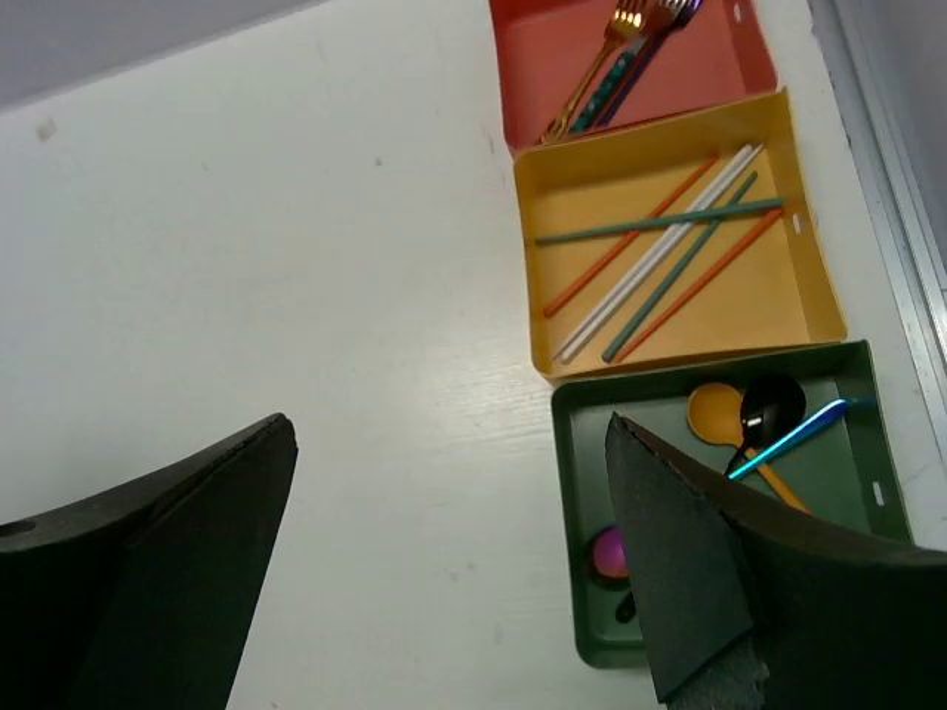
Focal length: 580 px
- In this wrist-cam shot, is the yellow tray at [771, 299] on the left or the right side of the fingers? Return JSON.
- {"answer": "right"}
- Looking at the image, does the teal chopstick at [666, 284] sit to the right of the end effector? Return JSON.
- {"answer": true}
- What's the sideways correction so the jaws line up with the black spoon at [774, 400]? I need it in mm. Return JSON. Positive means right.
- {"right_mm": 217}
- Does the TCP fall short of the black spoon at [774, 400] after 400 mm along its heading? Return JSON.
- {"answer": false}
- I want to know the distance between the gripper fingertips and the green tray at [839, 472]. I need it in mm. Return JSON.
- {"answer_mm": 356}
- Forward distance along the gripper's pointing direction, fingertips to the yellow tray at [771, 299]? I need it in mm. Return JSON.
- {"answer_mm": 228}
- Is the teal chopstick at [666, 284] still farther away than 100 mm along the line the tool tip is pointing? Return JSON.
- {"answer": true}
